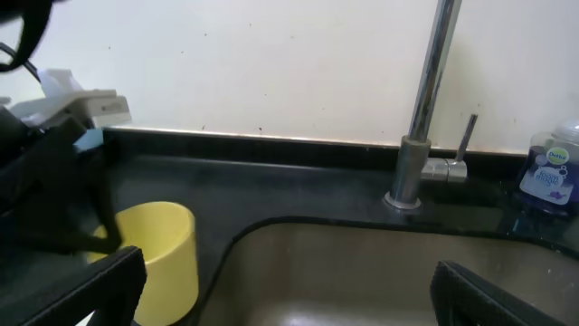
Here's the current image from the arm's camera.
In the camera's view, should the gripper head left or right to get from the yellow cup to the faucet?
right

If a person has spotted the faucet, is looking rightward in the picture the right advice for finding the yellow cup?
no

